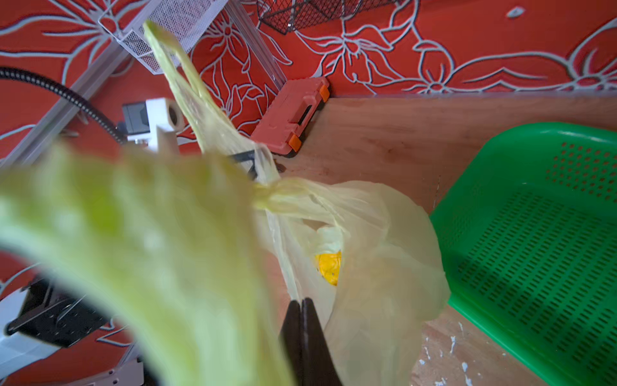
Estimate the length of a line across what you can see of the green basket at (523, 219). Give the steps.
Actual size ≈ 27.5 cm
Edge pixels: (523, 125), (523, 363)
Size in the image = 363 - 125 = 238 px
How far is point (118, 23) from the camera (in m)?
0.478
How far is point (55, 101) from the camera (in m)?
0.439
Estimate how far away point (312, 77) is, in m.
0.722
